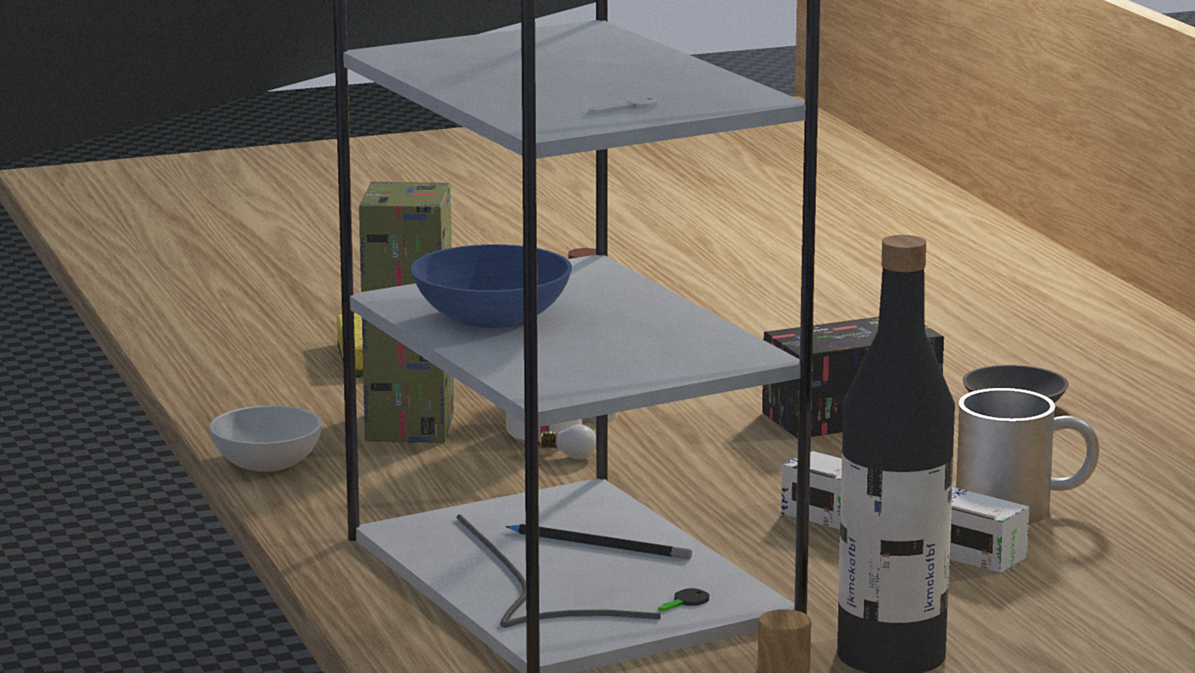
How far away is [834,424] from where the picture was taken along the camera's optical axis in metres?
2.632

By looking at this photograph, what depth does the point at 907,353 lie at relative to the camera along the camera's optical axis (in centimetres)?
212.2

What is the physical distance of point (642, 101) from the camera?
214.1 centimetres

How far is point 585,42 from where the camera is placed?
7.615 feet

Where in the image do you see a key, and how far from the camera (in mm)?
(686, 599), 2269 mm

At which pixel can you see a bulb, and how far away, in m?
(571, 441), 2.562 m

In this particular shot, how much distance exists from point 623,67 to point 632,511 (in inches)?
14.93

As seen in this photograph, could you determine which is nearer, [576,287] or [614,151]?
[576,287]

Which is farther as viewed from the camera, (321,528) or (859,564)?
(321,528)

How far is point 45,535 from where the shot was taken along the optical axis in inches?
179.51

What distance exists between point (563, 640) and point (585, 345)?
208 millimetres

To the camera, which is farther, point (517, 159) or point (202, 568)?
point (202, 568)

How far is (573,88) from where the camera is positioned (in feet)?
7.180

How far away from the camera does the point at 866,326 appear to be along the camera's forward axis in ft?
8.762

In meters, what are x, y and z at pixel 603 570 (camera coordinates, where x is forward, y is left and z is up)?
(2.329, -0.004, -0.172)

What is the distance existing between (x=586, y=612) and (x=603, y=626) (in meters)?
0.021

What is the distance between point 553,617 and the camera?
2.246 meters

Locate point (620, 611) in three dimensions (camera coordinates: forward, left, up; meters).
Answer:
(2.246, -0.016, -0.195)

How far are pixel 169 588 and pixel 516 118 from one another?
7.805 ft
